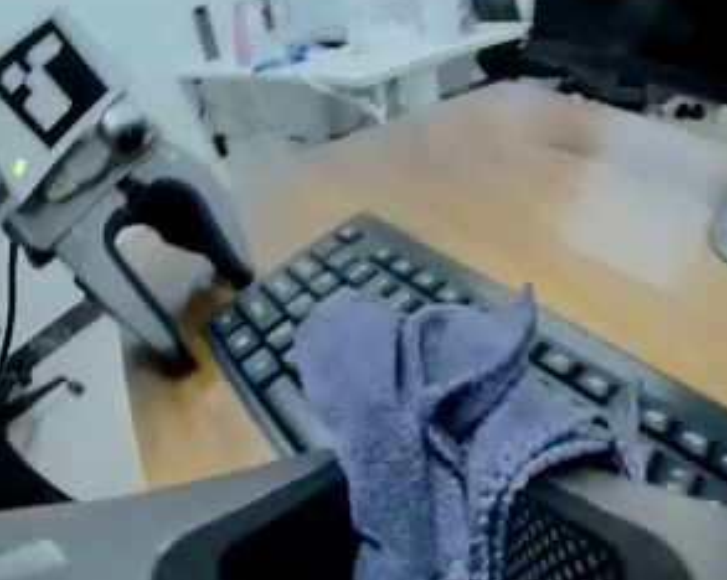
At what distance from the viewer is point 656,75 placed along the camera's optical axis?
20.9cm

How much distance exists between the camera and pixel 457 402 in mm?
92

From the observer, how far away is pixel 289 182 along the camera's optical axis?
0.40m

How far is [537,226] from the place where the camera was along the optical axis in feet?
0.86

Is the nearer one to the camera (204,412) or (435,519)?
(435,519)

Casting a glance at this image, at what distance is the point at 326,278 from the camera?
23.6 centimetres

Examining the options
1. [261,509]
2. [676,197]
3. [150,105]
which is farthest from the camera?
[150,105]

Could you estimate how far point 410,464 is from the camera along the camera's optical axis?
0.08 m

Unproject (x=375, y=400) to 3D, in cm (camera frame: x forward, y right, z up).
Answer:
(9.5, 0.3, -2.8)

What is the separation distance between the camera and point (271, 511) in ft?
0.24

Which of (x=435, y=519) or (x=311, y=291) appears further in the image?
(x=311, y=291)

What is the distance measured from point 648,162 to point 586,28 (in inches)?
6.01

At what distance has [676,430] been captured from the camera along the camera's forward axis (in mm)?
120

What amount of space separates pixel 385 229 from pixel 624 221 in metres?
0.19

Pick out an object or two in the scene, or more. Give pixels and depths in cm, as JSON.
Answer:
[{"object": "cloth", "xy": [430, 417], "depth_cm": 8.9}]

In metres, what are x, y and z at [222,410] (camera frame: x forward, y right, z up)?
(0.207, -0.080, -0.067)

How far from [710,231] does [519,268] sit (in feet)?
0.54

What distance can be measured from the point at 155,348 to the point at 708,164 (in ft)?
1.68
